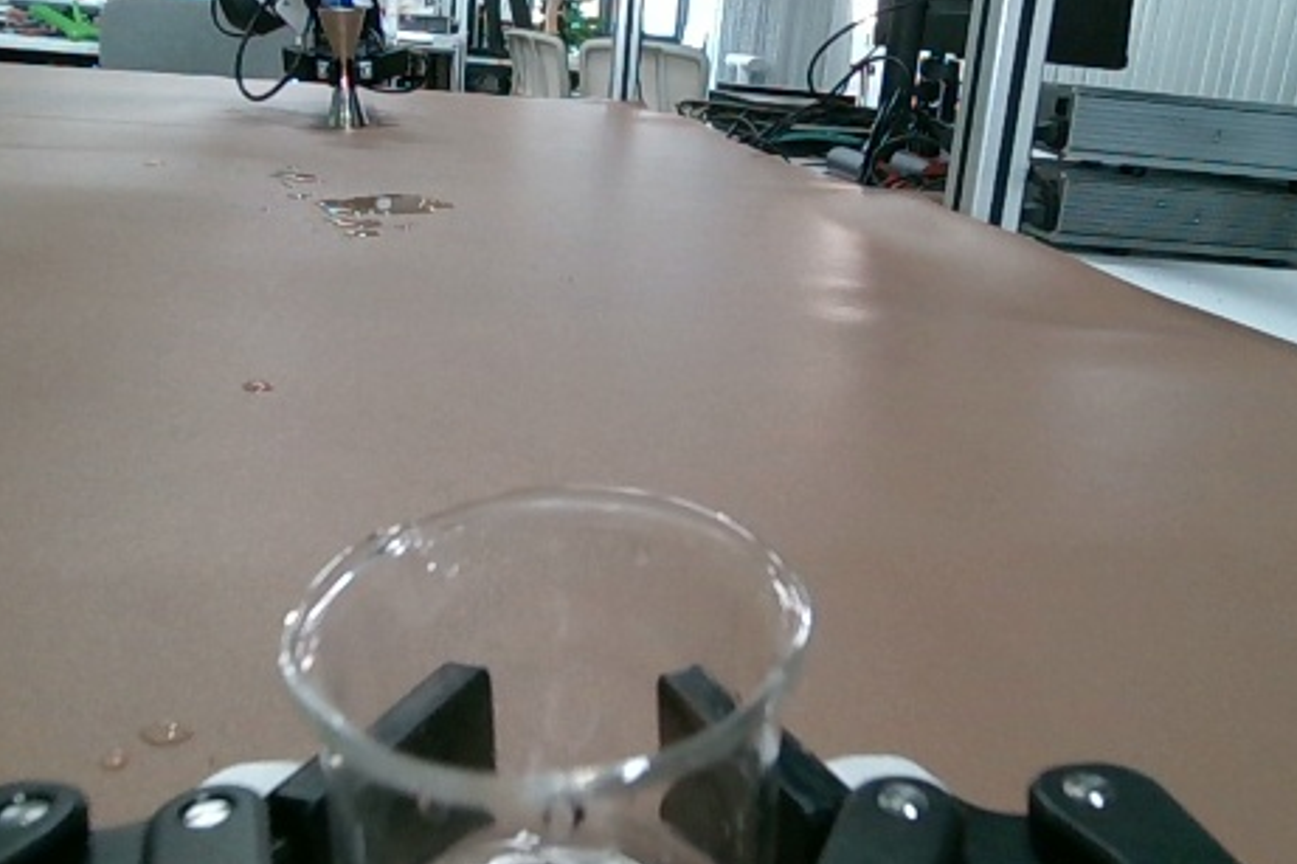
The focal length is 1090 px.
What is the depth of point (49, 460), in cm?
27.5
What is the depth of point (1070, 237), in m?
0.821
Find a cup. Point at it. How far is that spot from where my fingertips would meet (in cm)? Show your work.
Where the fingertips would meet: at (581, 693), depth ≈ 16.4 cm
Cup: at (530, 806), depth ≈ 10.8 cm
Forward = object depth - fingertip depth = 10.8 - 16.4 = -5.6 cm
Right of the fingertips ≈ -0.1 cm
Down from the fingertips ≈ -0.9 cm
Straight-line distance = √(forward² + right² + down²) = √((-5.6)² + (-0.1)² + (-0.9)²) = 5.7 cm
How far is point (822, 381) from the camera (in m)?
0.401
